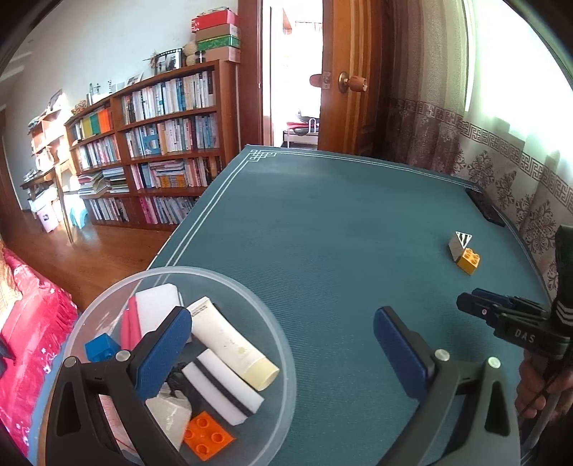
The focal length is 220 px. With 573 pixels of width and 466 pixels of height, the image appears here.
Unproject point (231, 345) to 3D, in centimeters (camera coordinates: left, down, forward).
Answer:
(3.8, 7.4, 14.8)

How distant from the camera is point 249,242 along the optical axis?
0.295 m

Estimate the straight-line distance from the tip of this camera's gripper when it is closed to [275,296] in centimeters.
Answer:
10.4

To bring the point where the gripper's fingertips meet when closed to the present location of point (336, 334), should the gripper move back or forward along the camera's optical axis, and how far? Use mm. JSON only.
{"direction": "forward", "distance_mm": 68}

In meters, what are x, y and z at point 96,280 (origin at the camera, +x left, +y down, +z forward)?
(1.245, 0.236, 1.070)

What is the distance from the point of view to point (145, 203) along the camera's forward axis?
1.387 meters

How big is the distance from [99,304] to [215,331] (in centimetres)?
14.3

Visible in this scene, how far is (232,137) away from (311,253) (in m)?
1.070

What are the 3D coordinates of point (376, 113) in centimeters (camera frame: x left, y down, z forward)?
(-43.2, -60.5, 81.0)

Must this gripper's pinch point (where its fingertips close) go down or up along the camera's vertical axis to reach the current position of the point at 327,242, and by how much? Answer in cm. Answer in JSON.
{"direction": "up", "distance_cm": 3.9}

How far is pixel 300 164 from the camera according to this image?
49.2 centimetres

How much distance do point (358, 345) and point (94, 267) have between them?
1.738 metres

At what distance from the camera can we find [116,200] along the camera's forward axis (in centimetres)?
139.2

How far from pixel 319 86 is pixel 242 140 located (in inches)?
30.90

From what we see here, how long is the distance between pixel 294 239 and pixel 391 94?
968mm

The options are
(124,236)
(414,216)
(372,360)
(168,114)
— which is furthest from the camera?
(124,236)

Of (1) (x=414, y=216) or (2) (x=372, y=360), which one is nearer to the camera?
(2) (x=372, y=360)

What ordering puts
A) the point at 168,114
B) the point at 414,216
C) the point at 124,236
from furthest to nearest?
the point at 124,236
the point at 168,114
the point at 414,216

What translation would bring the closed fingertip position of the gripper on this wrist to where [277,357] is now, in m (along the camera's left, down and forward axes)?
(0.004, 0.050, 0.022)

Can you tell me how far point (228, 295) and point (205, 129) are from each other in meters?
1.148

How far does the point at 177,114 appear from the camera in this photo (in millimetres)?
969

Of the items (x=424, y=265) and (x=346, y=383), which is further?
(x=424, y=265)

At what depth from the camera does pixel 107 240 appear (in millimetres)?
1390

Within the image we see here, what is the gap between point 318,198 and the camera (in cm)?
37.9

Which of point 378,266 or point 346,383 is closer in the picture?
point 346,383

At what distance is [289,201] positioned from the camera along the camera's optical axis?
14.57 inches

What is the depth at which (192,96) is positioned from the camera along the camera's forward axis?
0.926m
